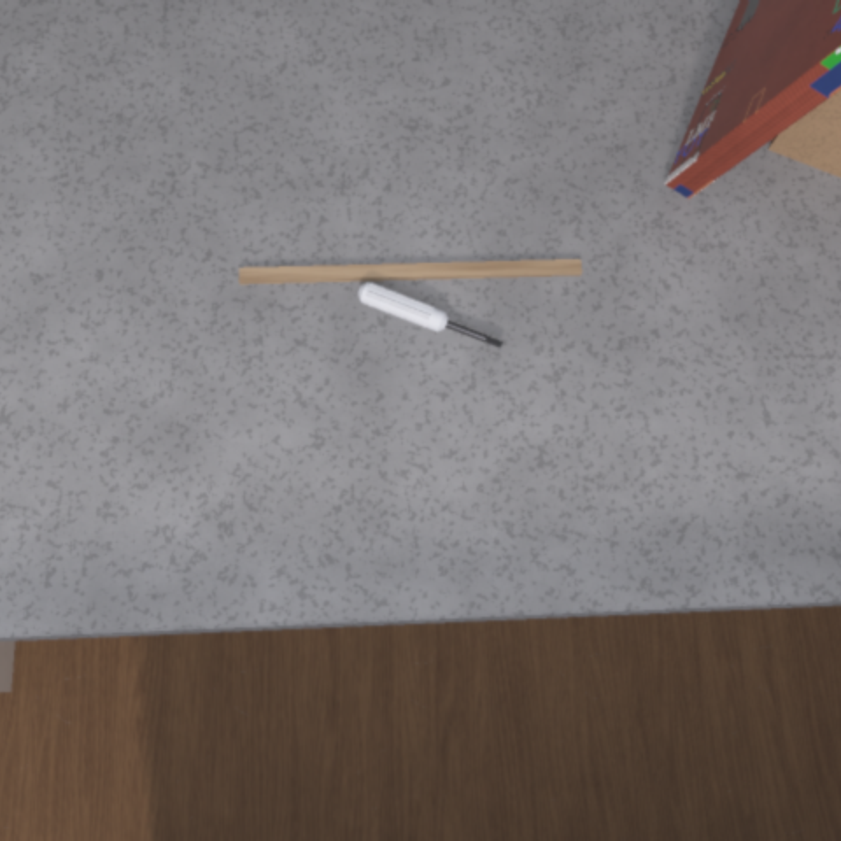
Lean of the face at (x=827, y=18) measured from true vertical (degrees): 15
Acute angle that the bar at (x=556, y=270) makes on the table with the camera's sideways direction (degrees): 3
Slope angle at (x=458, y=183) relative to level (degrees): 0
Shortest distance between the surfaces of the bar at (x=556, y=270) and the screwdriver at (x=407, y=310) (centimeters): 0.5
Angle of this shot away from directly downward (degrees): 17
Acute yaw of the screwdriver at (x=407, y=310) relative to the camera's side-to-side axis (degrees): 22
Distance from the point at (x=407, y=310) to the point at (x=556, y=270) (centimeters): 9.5
